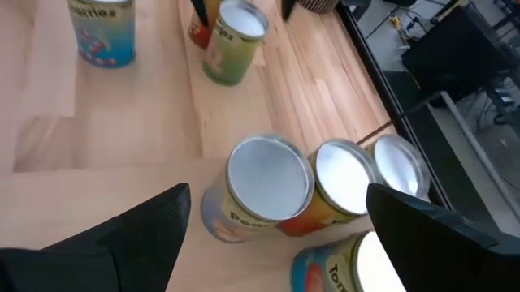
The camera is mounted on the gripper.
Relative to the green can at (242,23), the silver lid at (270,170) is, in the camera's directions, 2.9 cm to the right, 17.3 cm down and 13.3 cm back.
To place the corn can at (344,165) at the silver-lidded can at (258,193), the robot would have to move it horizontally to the left in the image.
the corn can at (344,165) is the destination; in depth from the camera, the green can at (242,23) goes closer
